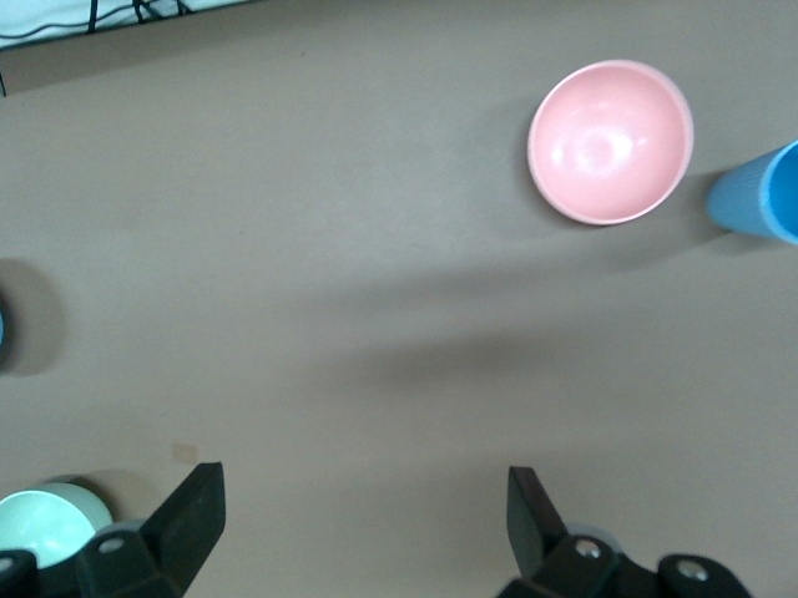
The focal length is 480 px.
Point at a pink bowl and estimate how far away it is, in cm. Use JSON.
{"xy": [611, 133], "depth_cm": 44.6}
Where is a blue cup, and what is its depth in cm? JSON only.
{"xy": [752, 199], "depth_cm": 37.4}
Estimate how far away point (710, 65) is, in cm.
44.5
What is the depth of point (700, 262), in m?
0.469
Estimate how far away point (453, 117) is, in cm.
47.2
